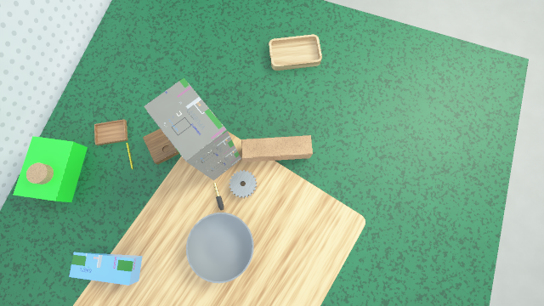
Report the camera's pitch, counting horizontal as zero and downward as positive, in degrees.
77
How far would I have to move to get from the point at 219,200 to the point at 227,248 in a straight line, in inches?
4
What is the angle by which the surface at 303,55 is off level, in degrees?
0
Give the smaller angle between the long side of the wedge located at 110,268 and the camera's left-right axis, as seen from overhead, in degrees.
3
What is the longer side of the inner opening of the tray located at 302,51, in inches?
4
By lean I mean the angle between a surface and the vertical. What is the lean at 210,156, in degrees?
0
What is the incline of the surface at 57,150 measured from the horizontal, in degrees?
0
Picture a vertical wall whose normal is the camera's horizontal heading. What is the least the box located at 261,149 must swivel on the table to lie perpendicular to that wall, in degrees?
86
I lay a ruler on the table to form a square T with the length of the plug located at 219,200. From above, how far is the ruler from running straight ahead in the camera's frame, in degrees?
72
